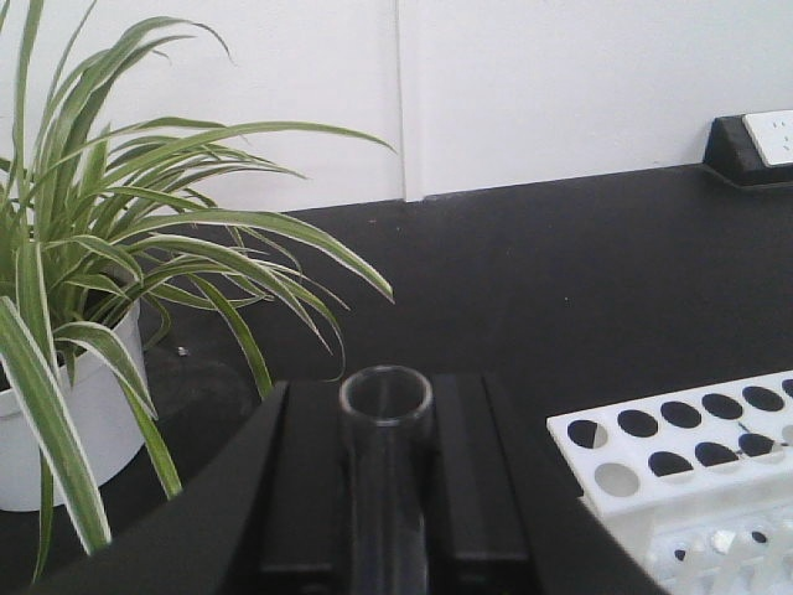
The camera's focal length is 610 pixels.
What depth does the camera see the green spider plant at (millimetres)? 421 mm
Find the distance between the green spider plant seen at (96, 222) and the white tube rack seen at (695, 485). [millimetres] 406 mm
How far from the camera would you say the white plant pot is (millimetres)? 461 mm
